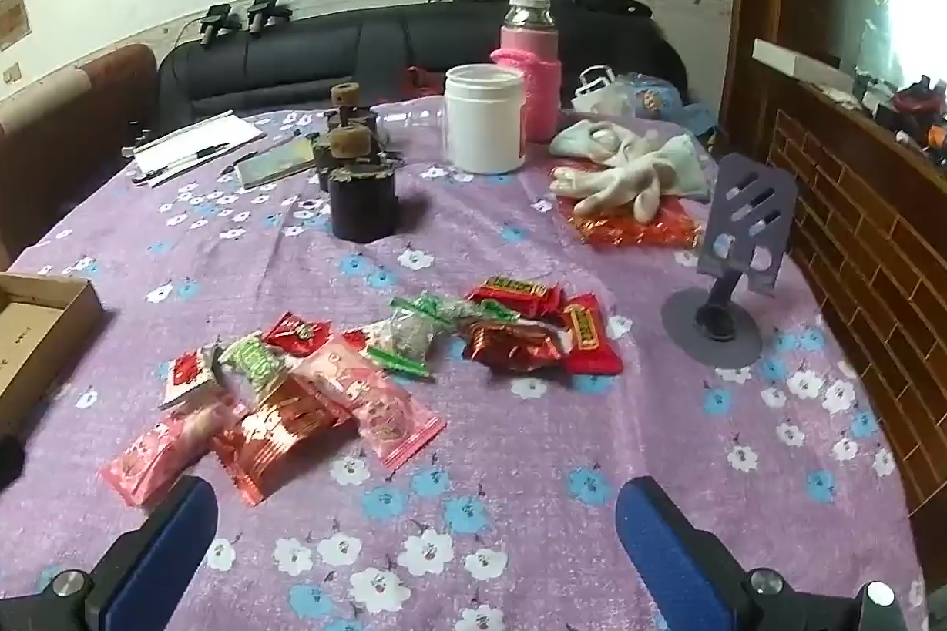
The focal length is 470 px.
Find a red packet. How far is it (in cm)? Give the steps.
Pixel: (397, 425)
Edge pixels: (322, 347), (420, 449)
Span in pixels = √((420 - 322)² + (449 - 347)²) = 141 px
Physical span ≈ 8.2 cm
Depth = focal length · physical span / span in pixels = 470 · 8.2 / 141 = 27.3 cm
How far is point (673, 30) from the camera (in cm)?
124.8
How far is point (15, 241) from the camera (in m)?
1.061
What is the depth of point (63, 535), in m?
0.210
